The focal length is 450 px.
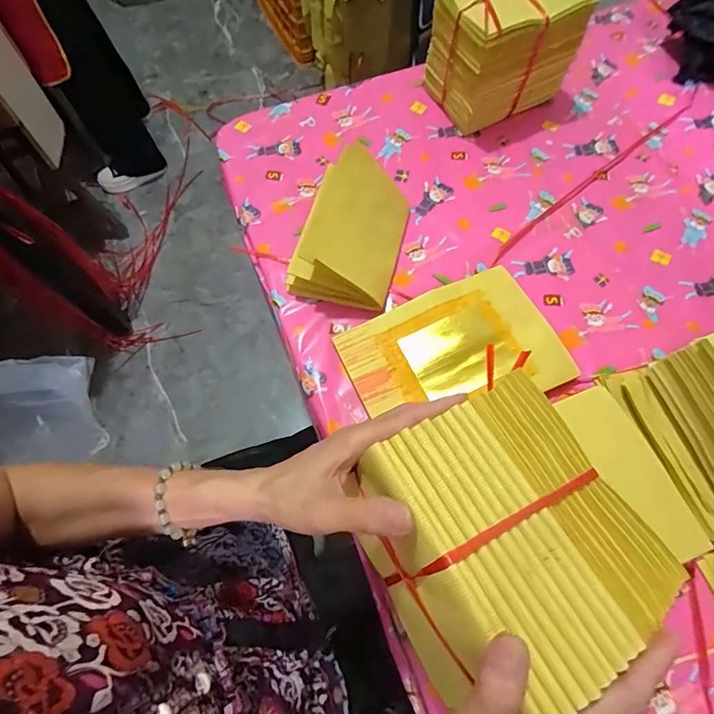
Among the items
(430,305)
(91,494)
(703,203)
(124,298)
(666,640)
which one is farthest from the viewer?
(124,298)

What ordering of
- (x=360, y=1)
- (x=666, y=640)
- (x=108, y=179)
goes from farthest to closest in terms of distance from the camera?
(x=108, y=179), (x=360, y=1), (x=666, y=640)

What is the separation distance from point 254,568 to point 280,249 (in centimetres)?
39.2

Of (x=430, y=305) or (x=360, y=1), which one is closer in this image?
(x=430, y=305)

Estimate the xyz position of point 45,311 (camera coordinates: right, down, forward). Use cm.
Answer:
(-81.0, -11.8, 116.3)

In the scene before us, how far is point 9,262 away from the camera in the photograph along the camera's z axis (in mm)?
1039

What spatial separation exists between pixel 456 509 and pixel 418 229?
0.41 metres

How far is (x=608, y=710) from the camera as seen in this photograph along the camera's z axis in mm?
230

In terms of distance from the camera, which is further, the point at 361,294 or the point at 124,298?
the point at 124,298

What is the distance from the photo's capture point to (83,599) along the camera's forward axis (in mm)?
243

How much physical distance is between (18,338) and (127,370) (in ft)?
0.88

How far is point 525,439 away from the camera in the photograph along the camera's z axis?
11.44 inches

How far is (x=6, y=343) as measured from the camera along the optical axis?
116.5 cm

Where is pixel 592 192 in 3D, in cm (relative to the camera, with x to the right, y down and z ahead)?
(31.3, -21.9, 59.5)

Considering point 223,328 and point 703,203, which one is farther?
point 223,328

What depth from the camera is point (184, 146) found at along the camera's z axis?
1.61 meters

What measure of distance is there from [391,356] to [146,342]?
1081mm

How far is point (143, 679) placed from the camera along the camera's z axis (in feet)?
0.80

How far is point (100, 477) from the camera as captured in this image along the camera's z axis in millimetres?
337

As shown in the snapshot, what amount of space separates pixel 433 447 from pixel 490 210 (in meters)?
0.41

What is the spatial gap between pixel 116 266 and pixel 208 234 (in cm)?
31.2

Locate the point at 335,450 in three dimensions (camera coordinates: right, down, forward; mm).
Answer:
(-14, 61, 290)

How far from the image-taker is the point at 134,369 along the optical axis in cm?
130.3
